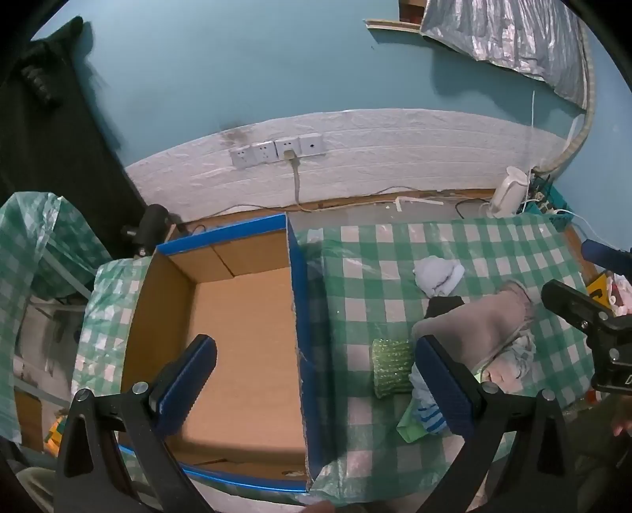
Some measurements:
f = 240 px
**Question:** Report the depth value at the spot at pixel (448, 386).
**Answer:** ~7.1cm

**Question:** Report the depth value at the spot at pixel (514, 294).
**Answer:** ~24.8cm

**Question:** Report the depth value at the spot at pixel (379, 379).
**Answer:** ~26.3cm

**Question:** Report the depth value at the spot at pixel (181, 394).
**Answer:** ~6.9cm

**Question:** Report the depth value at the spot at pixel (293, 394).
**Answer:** ~28.1cm

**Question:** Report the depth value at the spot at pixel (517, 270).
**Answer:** ~33.6cm

